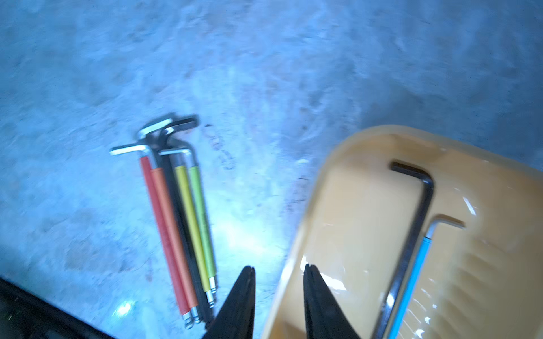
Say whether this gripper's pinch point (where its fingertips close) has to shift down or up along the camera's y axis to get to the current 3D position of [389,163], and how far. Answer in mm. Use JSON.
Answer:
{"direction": "up", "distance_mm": 54}

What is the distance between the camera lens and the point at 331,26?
19.1 cm

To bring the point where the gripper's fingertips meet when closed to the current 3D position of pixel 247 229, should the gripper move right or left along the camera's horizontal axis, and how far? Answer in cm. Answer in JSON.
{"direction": "left", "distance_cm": 2.9}

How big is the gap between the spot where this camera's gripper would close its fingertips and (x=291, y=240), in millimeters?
117

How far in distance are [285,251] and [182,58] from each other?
9.19 inches

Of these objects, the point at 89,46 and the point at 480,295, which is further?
the point at 89,46

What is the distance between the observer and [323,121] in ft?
0.646

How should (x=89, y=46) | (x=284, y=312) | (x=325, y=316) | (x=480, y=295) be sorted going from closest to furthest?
(x=325, y=316) → (x=480, y=295) → (x=284, y=312) → (x=89, y=46)

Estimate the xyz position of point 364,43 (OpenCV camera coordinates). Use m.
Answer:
(0.090, -0.114, 0.187)

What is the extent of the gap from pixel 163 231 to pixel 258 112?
0.168m

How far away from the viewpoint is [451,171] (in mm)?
170

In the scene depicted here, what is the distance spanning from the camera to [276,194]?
0.208 m

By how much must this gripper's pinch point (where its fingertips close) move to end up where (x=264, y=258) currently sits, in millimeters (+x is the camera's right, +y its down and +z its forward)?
(-10, 45, 120)

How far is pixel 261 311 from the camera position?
21.9 cm

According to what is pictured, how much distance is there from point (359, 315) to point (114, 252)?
0.305 m

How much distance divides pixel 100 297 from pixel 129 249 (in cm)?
8.2

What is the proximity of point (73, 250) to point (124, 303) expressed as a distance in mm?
99

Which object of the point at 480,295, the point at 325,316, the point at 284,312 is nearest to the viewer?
the point at 325,316

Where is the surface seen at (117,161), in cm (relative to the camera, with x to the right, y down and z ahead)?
(-19.7, -0.8, 24.0)

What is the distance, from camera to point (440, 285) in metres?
0.180

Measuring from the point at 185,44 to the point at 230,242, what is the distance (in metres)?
0.217

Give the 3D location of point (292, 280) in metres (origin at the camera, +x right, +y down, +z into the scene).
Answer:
(0.021, 0.114, 0.207)

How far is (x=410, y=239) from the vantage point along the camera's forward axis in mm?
182

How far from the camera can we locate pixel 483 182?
0.164m

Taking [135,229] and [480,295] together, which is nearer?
[480,295]

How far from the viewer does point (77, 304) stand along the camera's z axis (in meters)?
0.264

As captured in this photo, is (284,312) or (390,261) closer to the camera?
(390,261)
